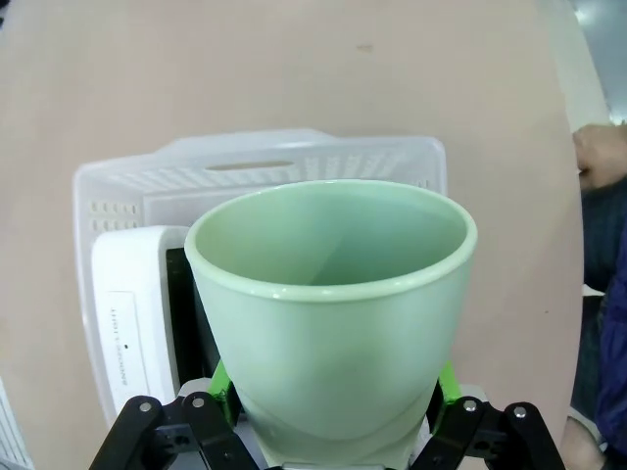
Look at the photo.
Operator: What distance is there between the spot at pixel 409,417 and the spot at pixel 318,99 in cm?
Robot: 22.5 centimeters
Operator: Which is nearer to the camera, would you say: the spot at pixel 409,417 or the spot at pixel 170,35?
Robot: The spot at pixel 409,417
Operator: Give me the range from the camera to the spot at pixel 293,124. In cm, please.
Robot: 25.0 centimeters
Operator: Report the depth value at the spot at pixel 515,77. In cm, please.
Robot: 24.8 centimeters
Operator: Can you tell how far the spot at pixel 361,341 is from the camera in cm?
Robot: 6.8 centimeters
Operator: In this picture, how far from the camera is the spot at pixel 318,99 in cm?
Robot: 25.0 centimeters
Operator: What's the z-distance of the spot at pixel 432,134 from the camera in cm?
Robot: 25.0 centimeters
